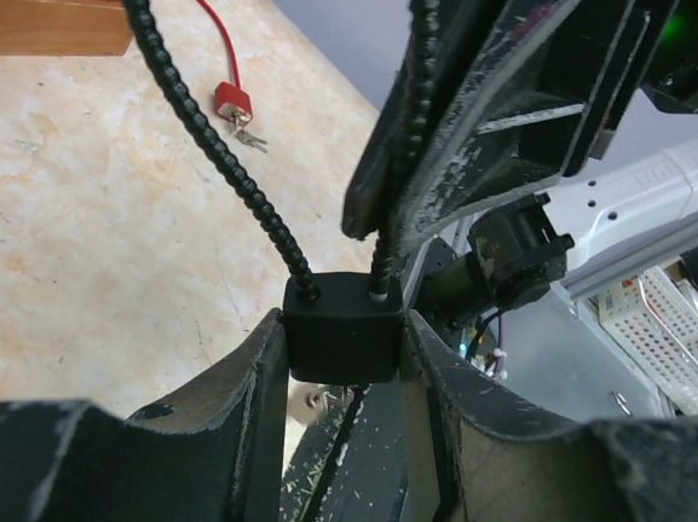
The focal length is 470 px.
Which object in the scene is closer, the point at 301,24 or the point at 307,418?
the point at 307,418

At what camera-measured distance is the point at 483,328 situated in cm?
50.3

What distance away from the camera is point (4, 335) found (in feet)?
0.80

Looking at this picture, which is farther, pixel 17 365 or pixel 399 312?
pixel 17 365

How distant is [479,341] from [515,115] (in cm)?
43.1

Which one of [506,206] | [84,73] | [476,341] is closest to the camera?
[84,73]

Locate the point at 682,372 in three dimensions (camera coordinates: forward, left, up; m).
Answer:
(0.817, -0.580, -0.194)

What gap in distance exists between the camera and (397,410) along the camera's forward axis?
1.308ft

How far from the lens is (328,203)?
1.606ft

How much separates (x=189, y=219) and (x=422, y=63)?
0.30 m

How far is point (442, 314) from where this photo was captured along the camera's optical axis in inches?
19.36

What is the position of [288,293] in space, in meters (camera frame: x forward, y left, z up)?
(0.134, 0.017, -0.009)

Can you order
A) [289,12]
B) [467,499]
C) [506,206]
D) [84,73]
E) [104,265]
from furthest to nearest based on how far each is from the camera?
[289,12], [506,206], [84,73], [104,265], [467,499]

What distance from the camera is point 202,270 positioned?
1.136 ft

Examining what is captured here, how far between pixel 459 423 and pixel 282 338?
0.07m

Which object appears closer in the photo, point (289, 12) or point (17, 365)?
point (17, 365)

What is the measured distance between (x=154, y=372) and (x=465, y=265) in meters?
0.31

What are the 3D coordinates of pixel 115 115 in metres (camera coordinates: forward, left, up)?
(0.365, 0.183, 0.114)

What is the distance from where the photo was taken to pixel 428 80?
9.6 cm

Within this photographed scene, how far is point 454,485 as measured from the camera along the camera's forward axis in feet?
0.22

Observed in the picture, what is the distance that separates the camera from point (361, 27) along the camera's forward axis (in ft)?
2.17

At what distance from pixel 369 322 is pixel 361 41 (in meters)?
0.64

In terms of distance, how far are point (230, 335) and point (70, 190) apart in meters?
0.14
